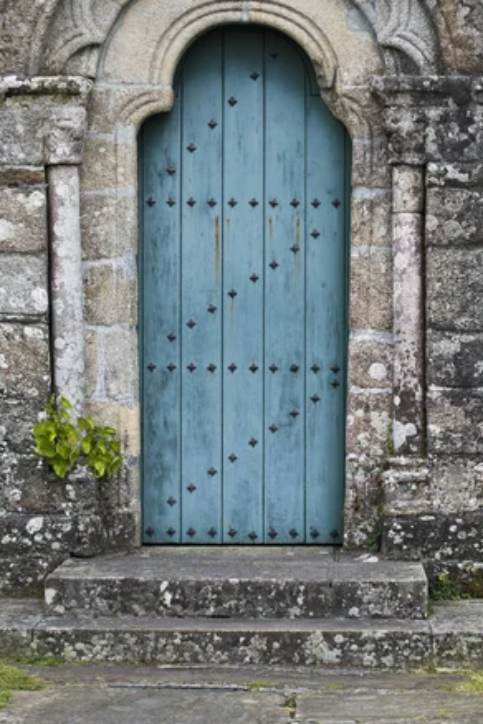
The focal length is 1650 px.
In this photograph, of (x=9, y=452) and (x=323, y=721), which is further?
(x=9, y=452)

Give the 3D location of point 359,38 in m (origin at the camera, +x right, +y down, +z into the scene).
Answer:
(0.50, -1.37, 6.99)

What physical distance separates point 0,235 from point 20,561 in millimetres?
1358

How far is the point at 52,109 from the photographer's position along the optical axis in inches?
271

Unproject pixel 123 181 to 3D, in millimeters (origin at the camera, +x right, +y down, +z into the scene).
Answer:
(-505, -773, 7051)

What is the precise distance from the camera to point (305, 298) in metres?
7.28

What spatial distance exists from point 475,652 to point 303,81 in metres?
2.61

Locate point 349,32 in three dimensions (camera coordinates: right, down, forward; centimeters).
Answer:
(46, -140, 699)

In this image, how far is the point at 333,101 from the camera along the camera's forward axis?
706 cm

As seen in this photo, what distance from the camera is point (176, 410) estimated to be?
7320 mm

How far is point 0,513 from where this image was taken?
6.88m

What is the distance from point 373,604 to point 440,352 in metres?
1.12

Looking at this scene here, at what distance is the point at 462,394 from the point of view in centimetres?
684

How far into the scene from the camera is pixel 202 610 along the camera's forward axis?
645cm

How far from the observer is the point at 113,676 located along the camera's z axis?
606 centimetres

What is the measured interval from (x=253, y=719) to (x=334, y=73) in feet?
9.51

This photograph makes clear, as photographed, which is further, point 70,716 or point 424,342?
point 424,342

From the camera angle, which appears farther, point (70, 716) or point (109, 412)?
point (109, 412)

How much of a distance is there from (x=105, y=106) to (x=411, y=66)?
131 cm

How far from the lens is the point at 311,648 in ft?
20.4

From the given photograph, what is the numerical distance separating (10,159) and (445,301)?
6.25ft
